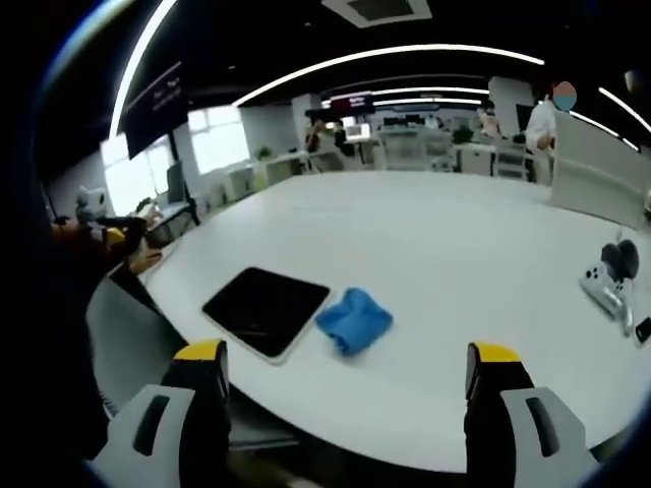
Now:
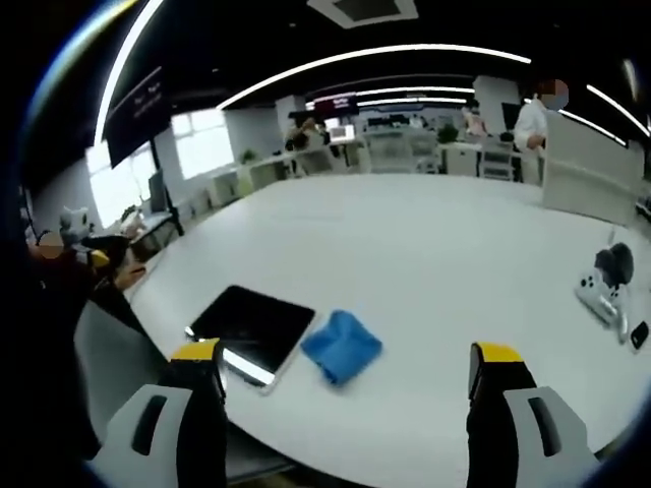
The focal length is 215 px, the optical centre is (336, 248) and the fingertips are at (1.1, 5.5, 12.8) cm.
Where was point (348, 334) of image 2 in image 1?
[360, 309]
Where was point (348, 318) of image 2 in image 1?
[361, 295]
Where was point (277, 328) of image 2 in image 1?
[292, 304]
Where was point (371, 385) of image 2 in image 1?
[382, 357]
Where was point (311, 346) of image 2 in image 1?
[325, 319]
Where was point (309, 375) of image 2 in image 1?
[321, 347]
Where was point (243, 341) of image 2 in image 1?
[258, 315]
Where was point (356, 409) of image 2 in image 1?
[365, 380]
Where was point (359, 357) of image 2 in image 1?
[371, 331]
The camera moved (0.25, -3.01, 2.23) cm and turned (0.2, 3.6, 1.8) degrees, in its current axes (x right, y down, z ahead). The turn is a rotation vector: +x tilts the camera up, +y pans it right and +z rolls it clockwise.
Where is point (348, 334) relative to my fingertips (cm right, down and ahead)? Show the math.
In image 1: (360, 309)
Lens distortion: too large to triangulate
Depth by eye ≈ 27.3 cm
Right of the camera ≈ 1.5 cm
Down from the camera ≈ 11.6 cm
Offset = (right, down, depth) - fingertips = (1.5, 11.6, 27.3) - (1.1, 5.5, 12.8) = (0.4, 6.1, 14.5) cm
Between the fingers? no
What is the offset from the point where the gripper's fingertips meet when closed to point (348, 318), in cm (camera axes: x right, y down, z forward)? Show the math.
In image 1: (361, 295)
Lens distortion: too large to triangulate
Depth by eye ≈ 29.7 cm
Right of the camera ≈ 1.7 cm
Down from the camera ≈ 10.1 cm
Offset = (right, down, depth) - fingertips = (1.7, 10.1, 29.7) - (1.1, 5.5, 12.8) = (0.6, 4.6, 16.9) cm
Between the fingers? no
